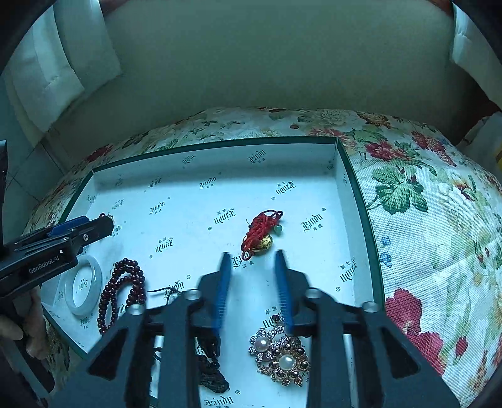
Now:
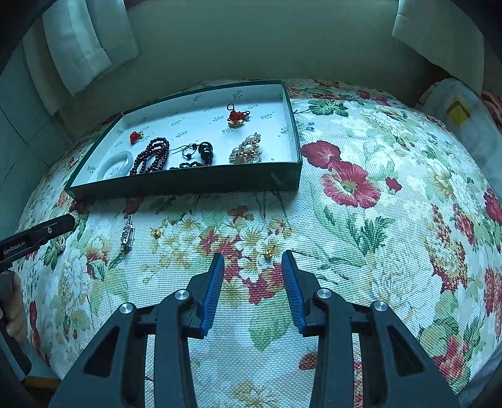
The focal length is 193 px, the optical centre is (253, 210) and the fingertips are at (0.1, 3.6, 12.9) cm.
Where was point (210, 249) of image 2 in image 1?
out of view
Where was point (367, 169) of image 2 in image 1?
[444, 336]
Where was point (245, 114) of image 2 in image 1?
[275, 219]
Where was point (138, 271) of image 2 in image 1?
out of view
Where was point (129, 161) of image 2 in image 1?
[97, 278]
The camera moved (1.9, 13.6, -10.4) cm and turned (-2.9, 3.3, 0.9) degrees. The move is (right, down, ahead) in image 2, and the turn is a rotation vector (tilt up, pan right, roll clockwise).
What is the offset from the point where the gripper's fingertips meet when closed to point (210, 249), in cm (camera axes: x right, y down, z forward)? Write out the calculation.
Same point in image 1: out of view, so can't triangulate
Depth by eye ≈ 15.0 cm
Right of the camera ≈ -3.5 cm
Down from the camera ≈ 3.2 cm
Offset = (right, down, depth) - fingertips = (-3.5, 3.2, 15.0) - (0.1, 3.6, 12.9) = (-3.6, -0.4, 2.1) cm
Between the fingers? no
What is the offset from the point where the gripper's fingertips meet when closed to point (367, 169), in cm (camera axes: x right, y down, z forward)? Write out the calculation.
Same point in image 1: (444, 336)
Lens distortion: too large to triangulate
Depth by eye ≈ 18.1 cm
Right of the camera ≈ 12.4 cm
Down from the camera ≈ -4.4 cm
Offset = (right, down, depth) - fingertips = (12.4, -4.4, 18.1) - (0.1, 3.6, 12.9) = (12.3, -8.0, 5.2) cm
Between the fingers? no
